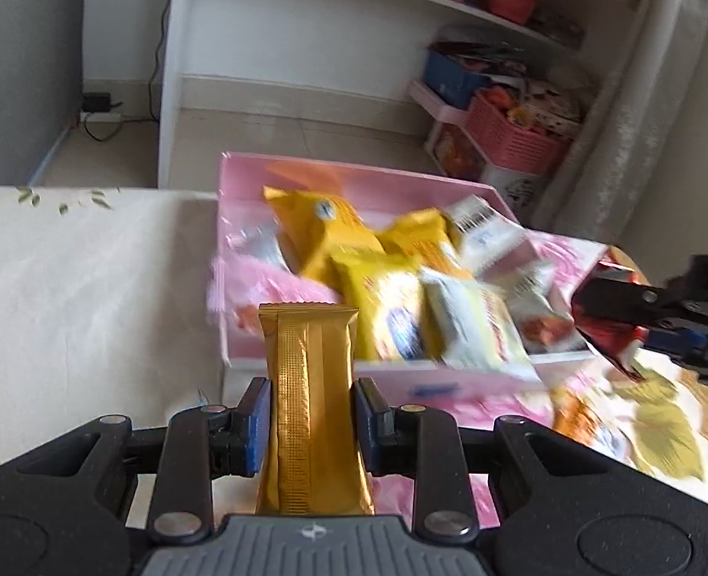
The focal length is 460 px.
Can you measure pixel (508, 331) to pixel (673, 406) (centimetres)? 23.9 centimetres
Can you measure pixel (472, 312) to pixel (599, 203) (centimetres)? 73.9 centimetres
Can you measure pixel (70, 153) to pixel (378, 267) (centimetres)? 84.0 centimetres
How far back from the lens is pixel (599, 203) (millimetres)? 841 millimetres
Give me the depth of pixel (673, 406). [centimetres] 35.0 centimetres
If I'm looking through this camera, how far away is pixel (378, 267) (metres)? 0.284 metres
